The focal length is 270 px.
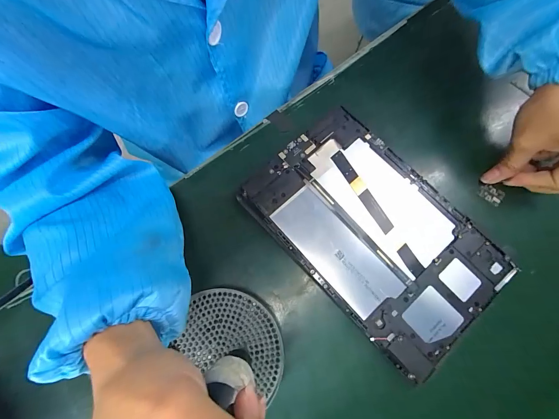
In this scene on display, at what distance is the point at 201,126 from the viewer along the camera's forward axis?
0.34 metres

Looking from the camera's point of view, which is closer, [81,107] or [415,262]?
[81,107]

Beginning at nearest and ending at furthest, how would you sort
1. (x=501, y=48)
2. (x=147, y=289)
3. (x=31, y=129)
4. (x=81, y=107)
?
(x=147, y=289) < (x=31, y=129) < (x=81, y=107) < (x=501, y=48)

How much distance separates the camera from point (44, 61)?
0.641 feet

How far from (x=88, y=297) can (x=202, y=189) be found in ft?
0.54

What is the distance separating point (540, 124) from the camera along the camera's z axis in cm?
23.5

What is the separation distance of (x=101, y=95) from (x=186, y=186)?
0.11 meters

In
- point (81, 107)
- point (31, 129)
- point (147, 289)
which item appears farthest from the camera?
point (81, 107)

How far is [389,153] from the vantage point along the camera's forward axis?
0.28m

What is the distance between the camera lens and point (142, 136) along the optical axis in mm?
285

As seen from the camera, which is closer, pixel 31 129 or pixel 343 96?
pixel 31 129

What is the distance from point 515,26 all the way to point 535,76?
46 mm

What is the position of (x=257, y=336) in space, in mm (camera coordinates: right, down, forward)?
(-20, 117, 246)

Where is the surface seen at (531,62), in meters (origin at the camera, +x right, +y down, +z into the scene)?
(0.212, -0.124, 0.227)

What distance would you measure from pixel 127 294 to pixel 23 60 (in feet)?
0.59

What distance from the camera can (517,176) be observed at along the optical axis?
0.27 meters

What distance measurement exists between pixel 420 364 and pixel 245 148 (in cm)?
26.5

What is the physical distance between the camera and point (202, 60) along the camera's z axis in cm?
25.7

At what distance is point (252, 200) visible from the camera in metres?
0.27

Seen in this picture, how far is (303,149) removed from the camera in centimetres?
28.2

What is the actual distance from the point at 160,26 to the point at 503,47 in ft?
0.98

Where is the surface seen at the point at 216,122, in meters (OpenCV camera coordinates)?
(-0.081, -0.112, 0.348)

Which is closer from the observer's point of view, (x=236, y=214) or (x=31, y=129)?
(x=31, y=129)
